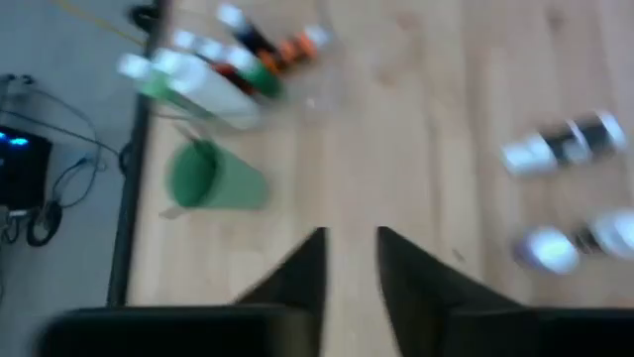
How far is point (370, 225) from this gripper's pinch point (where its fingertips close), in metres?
0.303

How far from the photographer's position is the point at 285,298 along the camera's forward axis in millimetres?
61

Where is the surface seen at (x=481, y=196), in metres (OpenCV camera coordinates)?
(0.186, 0.017, 0.366)

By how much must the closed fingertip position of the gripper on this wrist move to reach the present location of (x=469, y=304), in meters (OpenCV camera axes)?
(0.017, 0.003, -0.052)

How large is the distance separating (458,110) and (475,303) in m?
0.382

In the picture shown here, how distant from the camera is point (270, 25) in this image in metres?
0.533

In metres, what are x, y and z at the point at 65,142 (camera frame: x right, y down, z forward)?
(-1.672, -0.262, 2.091)

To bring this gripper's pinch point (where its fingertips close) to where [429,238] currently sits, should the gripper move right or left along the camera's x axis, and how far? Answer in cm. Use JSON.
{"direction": "right", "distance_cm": 11.9}

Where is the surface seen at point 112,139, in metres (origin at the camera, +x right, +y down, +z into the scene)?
(-1.256, -0.259, 1.929)

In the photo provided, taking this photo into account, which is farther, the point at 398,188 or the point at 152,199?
the point at 152,199

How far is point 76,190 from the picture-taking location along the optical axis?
77.10 inches

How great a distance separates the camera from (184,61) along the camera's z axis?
1.191 feet

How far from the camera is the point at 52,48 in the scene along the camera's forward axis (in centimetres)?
238.4

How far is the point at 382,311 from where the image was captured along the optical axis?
1.242ft

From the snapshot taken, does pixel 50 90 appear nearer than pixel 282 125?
No

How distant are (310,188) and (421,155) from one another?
15.3 centimetres

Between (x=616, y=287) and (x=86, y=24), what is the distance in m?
3.050

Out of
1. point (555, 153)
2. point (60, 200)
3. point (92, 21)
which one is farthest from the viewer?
point (92, 21)

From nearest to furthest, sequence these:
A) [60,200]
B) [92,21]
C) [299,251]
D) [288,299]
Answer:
1. [288,299]
2. [299,251]
3. [60,200]
4. [92,21]

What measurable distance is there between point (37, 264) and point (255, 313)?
8.620ft

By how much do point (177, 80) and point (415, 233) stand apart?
1.099ft

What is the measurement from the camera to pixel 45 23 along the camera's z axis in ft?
8.188

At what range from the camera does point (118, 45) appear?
2096 mm

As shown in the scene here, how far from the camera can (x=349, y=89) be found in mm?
456

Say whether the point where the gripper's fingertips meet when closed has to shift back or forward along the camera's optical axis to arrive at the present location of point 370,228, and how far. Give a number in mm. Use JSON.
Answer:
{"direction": "forward", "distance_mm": 295}

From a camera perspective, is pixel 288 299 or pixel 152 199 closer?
pixel 288 299

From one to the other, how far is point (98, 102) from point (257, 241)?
216.0 cm
